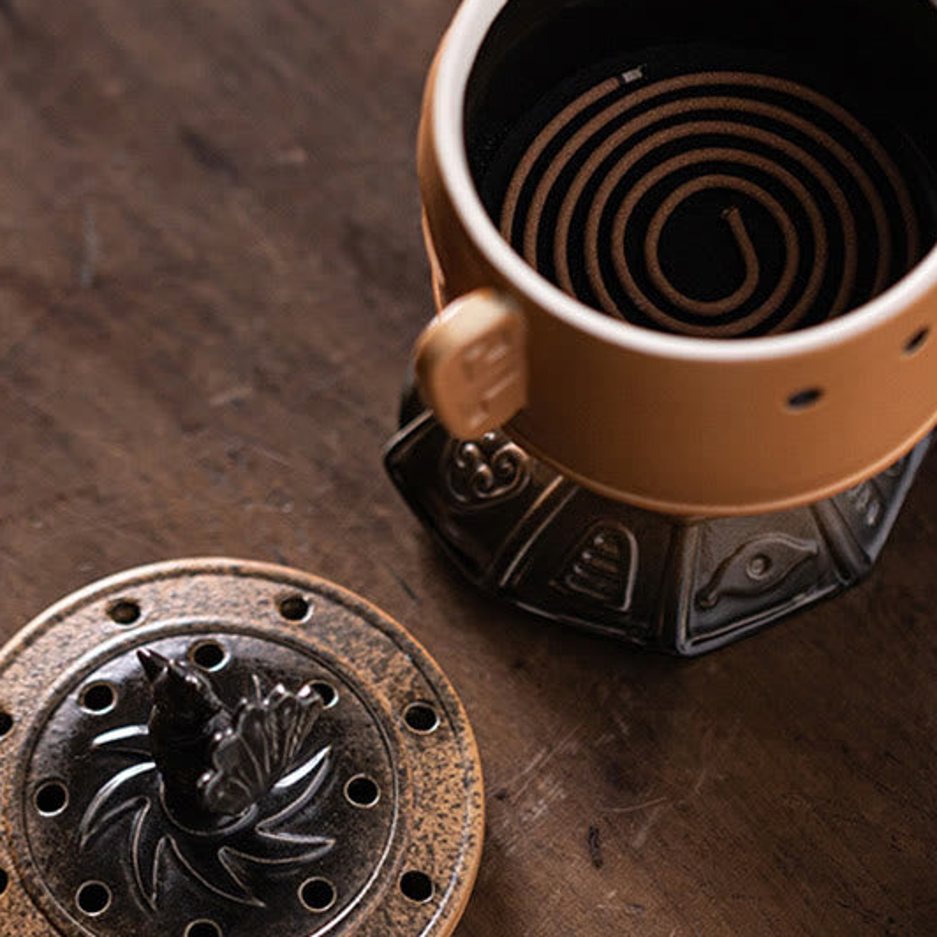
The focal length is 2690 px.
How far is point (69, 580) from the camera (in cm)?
52.3
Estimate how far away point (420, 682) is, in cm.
50.1
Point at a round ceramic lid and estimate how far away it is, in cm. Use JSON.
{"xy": [210, 814], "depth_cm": 47.6}
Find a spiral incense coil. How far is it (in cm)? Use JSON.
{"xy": [710, 203], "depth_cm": 47.2}
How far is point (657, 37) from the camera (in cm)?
47.9
